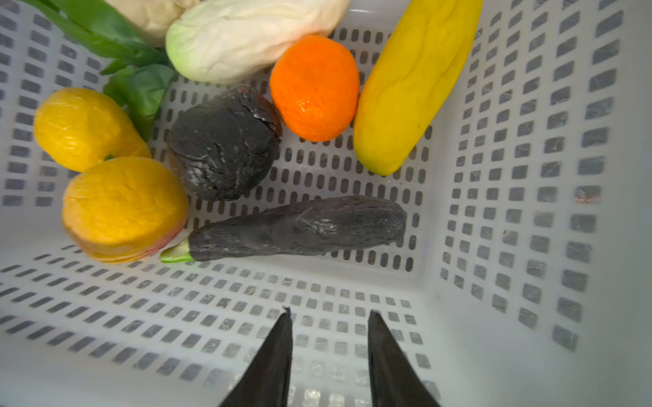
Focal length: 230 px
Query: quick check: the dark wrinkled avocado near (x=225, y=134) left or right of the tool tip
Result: Left.
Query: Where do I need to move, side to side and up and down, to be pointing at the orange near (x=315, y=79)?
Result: 6 millimetres to the left / 84 millimetres up.
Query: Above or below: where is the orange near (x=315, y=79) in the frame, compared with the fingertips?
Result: Above.
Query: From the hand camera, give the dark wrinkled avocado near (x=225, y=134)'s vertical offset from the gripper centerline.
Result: 57 millimetres up.
